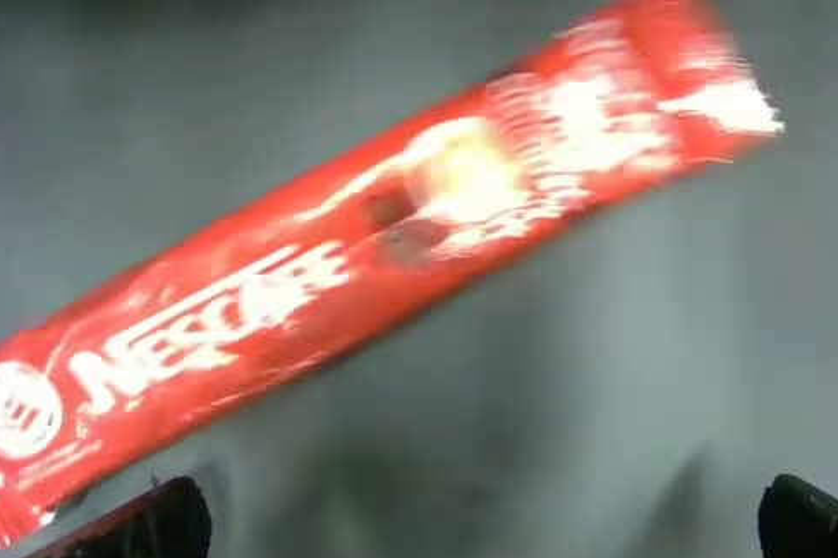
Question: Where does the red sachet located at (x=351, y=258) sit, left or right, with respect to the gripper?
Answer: Left!

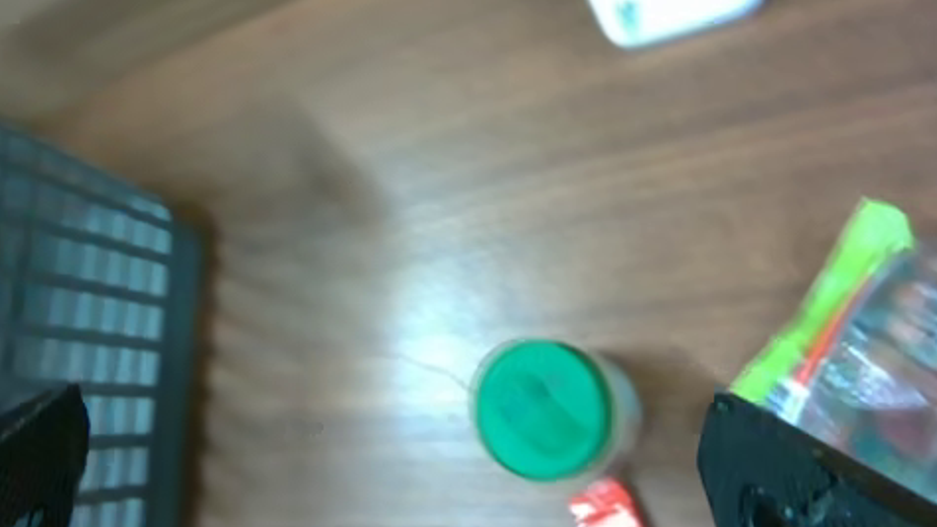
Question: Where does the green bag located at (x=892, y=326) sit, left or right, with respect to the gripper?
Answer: Right!

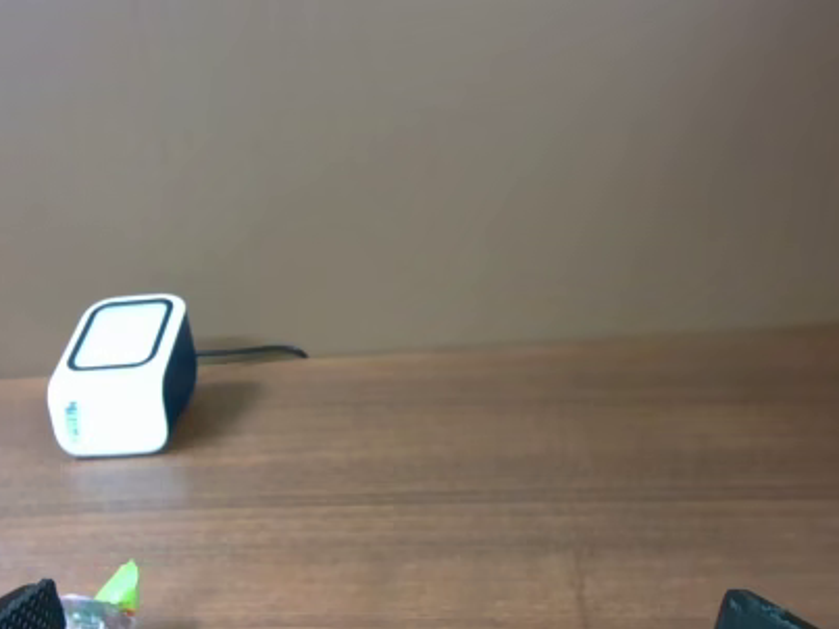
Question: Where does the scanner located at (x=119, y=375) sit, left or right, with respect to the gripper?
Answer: Left!

